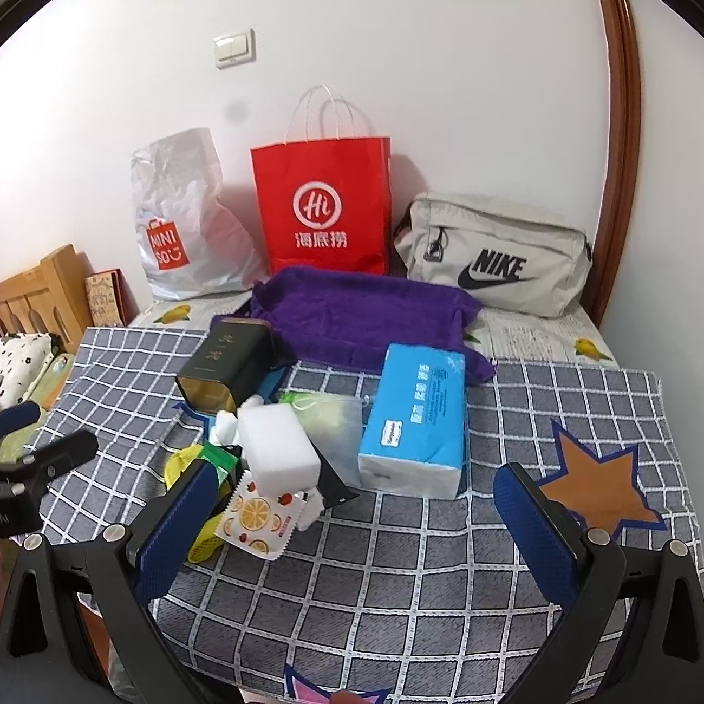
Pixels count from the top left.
Which is the wider of the two in real life, the Miniso plastic bag located at (185, 239) or the blue tissue pack? -> Miniso plastic bag
Keeping the grey checked cloth located at (403, 569) where it is, which way must the dark tin located at (226, 363) be moved to reach it, right or left? -> right
In the image, should the red paper bag located at (323, 212) move up or down to reach the purple towel located at (359, 320)? -> down
